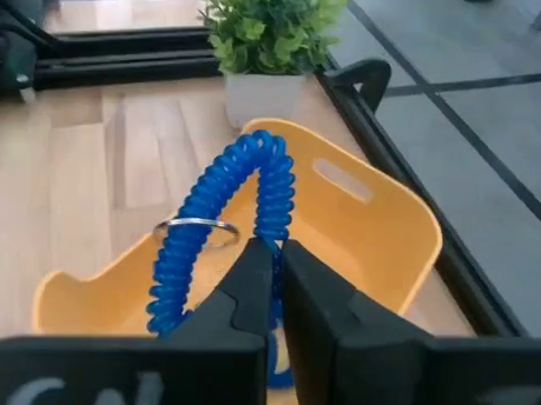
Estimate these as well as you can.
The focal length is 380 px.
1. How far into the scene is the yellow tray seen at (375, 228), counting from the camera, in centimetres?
26.8 cm
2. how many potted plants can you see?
There is one potted plant.
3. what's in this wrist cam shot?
A gripper is holding a blue coiled cord with a metal ring over a yellow-orange bin on a wood-look surface, with a potted plant behind it.
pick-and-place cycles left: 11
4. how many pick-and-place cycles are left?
11 cycles left
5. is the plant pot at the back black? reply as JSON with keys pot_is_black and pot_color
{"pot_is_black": false, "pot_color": "white"}
